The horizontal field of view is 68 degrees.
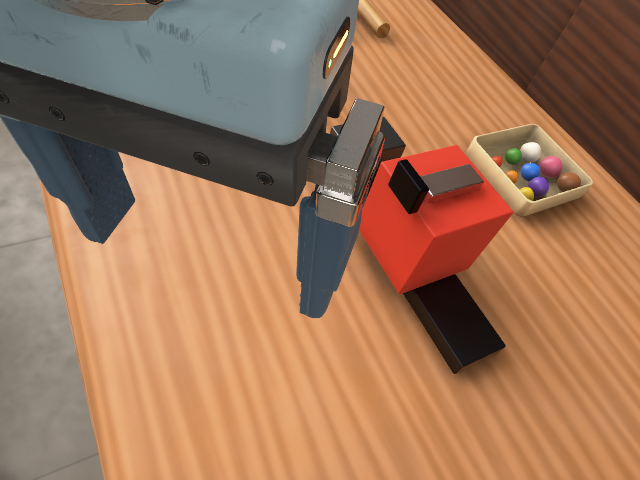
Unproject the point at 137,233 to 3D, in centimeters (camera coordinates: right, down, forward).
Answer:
(-18.1, -0.6, 46.8)

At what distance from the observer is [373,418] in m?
0.40

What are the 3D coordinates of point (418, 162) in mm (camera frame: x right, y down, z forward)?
(91, -71, 434)

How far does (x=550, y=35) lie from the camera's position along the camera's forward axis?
0.86 m

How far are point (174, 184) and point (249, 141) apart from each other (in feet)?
1.40

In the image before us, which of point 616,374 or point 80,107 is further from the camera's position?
point 616,374

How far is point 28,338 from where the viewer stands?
1.11m

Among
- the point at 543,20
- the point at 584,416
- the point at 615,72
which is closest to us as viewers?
the point at 584,416

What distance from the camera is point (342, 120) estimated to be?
631 mm

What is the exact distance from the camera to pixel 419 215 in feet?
1.30

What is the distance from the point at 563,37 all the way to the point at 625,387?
0.61 metres

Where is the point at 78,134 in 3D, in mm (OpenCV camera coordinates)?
(-68, -30, 133)

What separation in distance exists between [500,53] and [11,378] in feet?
4.17

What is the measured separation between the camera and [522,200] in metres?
0.56

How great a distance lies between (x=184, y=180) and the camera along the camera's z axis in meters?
0.52

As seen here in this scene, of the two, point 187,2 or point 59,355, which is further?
point 59,355

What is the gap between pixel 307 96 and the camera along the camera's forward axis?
0.332ft

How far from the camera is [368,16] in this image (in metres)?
0.77

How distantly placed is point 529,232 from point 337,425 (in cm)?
34.0

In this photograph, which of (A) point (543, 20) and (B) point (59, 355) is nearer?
(A) point (543, 20)

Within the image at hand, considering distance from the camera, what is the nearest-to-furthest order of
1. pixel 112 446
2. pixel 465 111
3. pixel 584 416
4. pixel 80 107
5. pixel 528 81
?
pixel 80 107 < pixel 112 446 < pixel 584 416 < pixel 465 111 < pixel 528 81

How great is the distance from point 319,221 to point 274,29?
6.5 centimetres
